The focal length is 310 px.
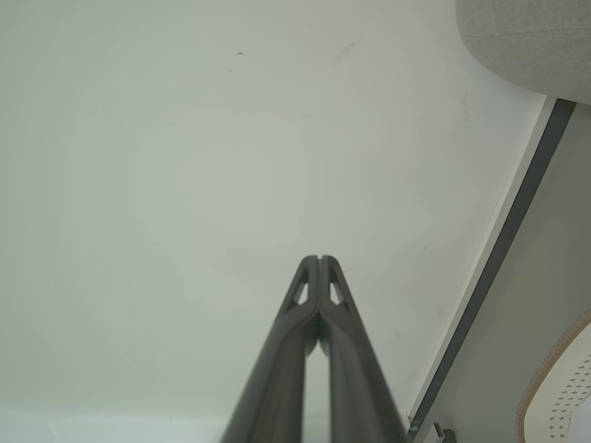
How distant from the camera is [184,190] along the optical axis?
23.48 inches

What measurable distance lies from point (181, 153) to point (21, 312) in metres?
0.58

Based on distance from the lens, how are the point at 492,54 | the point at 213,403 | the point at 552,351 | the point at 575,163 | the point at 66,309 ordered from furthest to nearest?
the point at 213,403
the point at 66,309
the point at 575,163
the point at 552,351
the point at 492,54

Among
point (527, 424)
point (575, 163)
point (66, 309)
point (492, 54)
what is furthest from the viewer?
point (66, 309)

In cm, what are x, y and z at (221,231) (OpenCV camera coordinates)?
(-15.0, 2.2, 63.6)

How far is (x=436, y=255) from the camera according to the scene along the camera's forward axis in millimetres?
659

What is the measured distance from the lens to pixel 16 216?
2.027 feet

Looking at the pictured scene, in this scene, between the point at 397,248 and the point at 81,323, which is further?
the point at 81,323

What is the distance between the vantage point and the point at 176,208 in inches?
24.15

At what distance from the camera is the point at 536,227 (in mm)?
567

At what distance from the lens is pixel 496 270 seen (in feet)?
2.19

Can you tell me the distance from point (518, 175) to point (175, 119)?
643mm

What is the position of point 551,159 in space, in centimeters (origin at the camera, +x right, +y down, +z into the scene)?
(49.8, -12.4, 54.5)

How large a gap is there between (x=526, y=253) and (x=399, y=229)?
0.28 metres

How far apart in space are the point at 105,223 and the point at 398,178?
22.92 inches

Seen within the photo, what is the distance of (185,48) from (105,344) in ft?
2.38

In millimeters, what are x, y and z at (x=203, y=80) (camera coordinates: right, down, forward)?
(-145, -223, 510)

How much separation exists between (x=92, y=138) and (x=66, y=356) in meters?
0.62

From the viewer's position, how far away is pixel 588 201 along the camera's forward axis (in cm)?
46.1

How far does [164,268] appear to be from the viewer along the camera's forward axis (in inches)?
26.68

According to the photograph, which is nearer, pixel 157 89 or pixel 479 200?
pixel 157 89

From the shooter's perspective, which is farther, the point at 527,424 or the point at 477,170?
the point at 477,170

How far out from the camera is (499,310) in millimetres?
654
